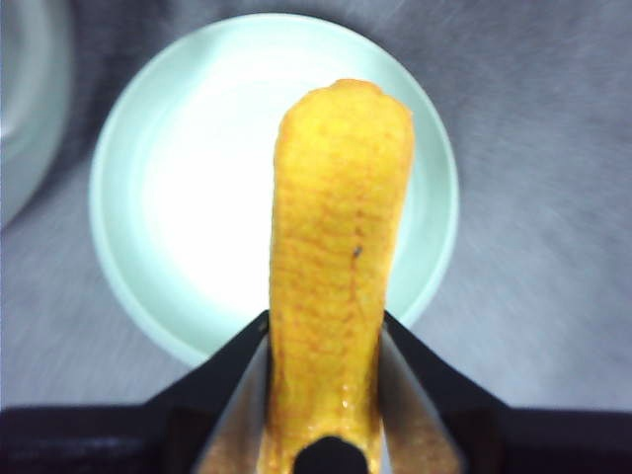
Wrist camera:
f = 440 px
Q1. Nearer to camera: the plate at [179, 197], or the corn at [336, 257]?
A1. The corn

